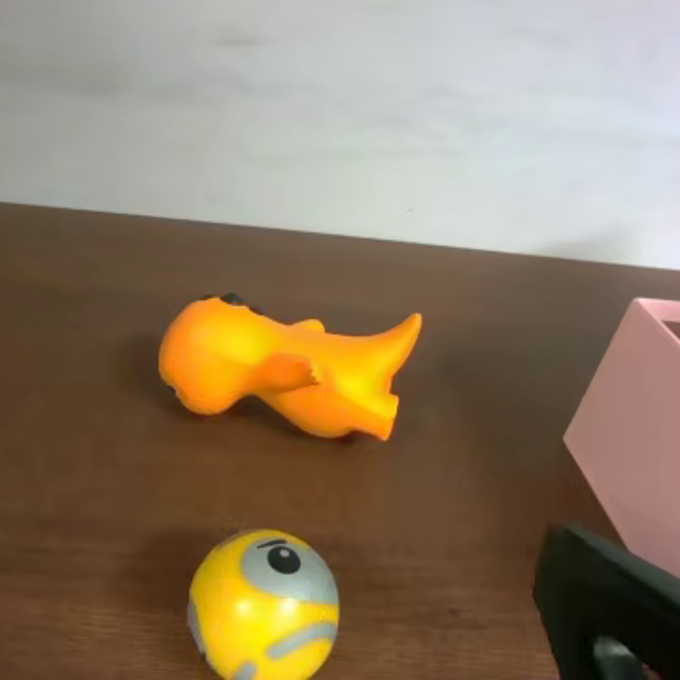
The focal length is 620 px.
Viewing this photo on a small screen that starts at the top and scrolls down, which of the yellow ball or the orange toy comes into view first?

The orange toy.

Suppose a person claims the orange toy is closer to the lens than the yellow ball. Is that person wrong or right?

Wrong.

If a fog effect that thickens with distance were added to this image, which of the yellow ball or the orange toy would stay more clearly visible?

The yellow ball.

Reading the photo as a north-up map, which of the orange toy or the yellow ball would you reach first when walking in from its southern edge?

The yellow ball.

